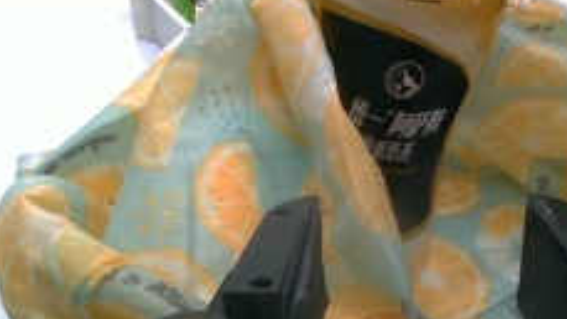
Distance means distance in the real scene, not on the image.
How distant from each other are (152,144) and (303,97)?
0.121ft

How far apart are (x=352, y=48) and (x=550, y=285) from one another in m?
0.100

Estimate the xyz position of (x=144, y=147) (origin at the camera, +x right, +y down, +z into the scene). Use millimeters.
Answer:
(-31, -3, 131)

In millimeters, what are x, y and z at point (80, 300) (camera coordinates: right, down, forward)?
(-39, 27, 109)

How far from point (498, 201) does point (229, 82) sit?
0.164 meters

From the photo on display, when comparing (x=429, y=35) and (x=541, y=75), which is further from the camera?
(x=541, y=75)

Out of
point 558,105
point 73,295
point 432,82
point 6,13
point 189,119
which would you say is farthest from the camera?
point 6,13

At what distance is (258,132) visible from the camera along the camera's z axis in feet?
0.474

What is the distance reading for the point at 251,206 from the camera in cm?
13.2

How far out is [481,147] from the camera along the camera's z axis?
24.1 cm

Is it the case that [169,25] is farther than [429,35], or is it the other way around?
[169,25]

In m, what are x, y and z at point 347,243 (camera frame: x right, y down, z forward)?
(0.016, 0.021, 0.130)

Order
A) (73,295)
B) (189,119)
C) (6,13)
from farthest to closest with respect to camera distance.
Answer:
(6,13), (189,119), (73,295)

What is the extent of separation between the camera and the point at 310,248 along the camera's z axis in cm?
9.0

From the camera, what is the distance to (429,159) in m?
0.181

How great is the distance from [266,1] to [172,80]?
0.112 ft

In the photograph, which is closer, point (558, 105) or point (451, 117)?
point (451, 117)

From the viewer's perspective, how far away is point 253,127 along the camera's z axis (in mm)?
144

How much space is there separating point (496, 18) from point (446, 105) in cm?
3.0

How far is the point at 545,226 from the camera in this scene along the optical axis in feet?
0.280

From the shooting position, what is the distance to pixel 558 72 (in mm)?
213

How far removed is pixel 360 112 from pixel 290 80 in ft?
0.132

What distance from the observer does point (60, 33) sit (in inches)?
15.06
